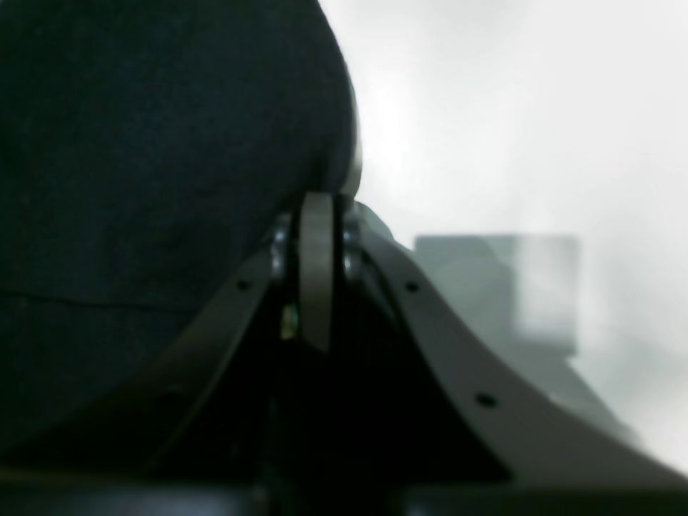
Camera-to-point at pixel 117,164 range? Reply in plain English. Roughly 13.9 cm.
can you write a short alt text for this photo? a dark gripper closed near the edge of some black fabric on a white surface.
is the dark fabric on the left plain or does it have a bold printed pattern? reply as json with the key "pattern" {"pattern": "plain"}
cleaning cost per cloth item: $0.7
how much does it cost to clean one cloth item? $0.7 per item
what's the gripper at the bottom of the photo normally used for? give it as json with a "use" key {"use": "grasping and holding objects"}
